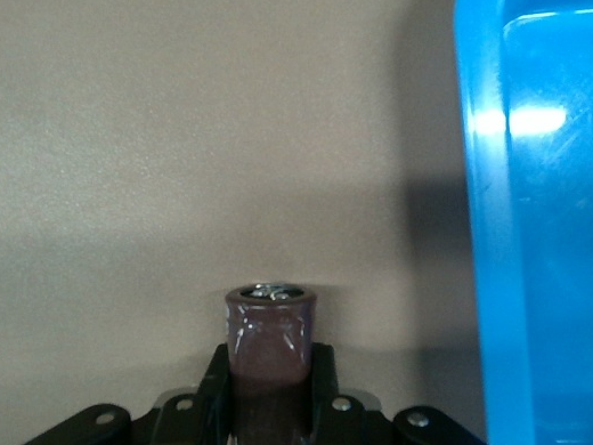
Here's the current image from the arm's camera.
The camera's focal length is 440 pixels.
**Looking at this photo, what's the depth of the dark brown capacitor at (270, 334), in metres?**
Approximately 0.131 metres.

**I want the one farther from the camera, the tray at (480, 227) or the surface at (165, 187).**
The surface at (165, 187) sits farther back.

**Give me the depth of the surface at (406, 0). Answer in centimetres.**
That's 15.3 centimetres.

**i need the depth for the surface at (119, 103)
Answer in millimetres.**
Depth: 156 millimetres.

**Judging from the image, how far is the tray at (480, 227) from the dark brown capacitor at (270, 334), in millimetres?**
They're about 68 millimetres apart.

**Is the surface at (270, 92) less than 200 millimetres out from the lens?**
Yep

